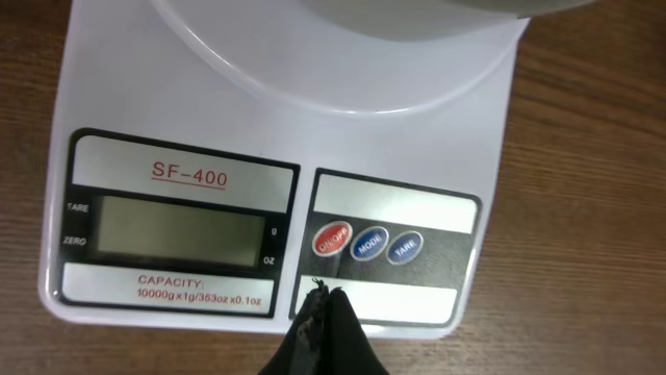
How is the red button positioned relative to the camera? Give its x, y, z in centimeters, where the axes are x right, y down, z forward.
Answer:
(0.0, 1.7, 12.3)
